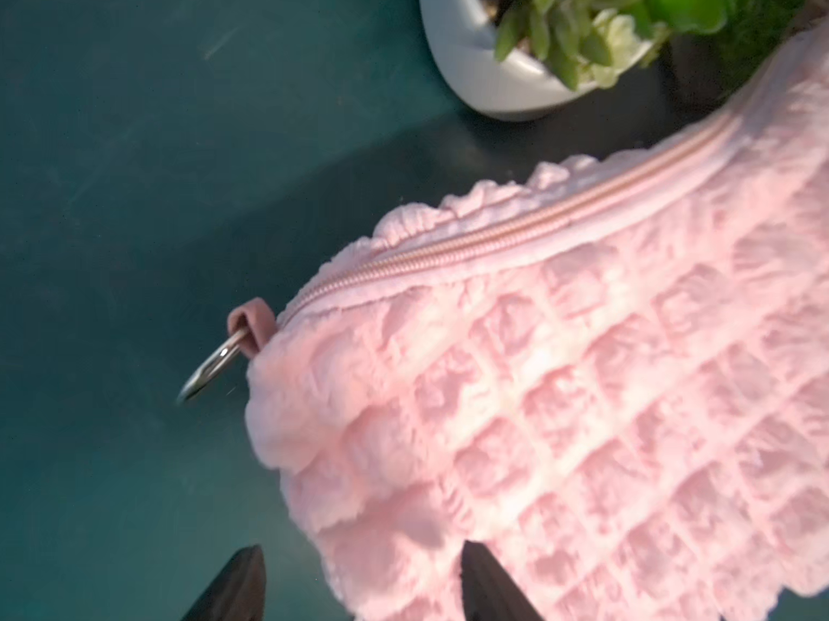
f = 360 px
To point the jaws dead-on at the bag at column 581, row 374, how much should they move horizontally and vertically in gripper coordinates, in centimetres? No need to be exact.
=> Right 7 centimetres, up 3 centimetres.
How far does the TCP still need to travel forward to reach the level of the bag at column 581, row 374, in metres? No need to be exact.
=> Approximately 0.03 metres.
